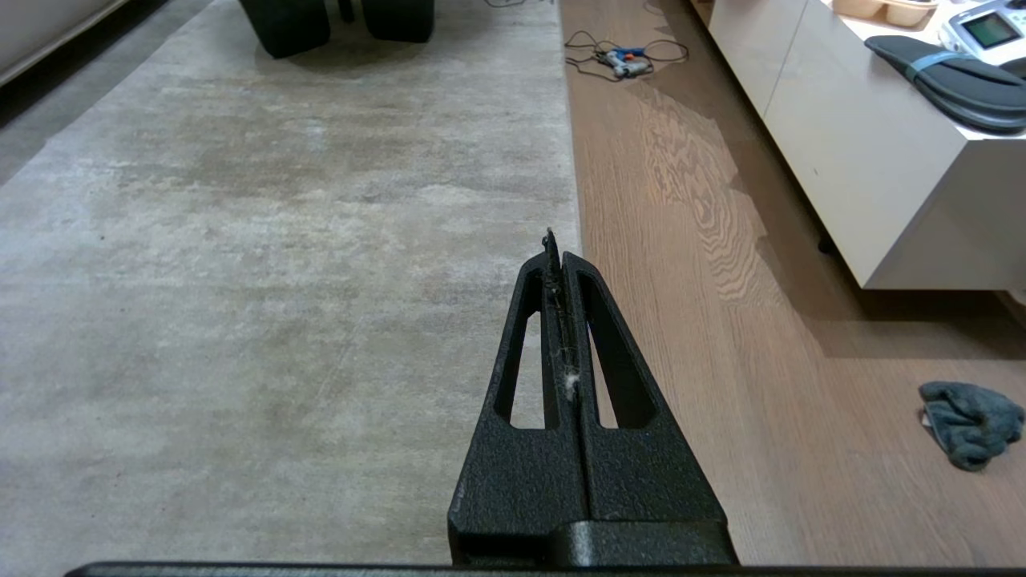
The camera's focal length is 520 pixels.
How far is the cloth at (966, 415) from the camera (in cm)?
76.0
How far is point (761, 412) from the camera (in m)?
0.85
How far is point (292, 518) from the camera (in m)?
0.74
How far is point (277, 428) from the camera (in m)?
0.84
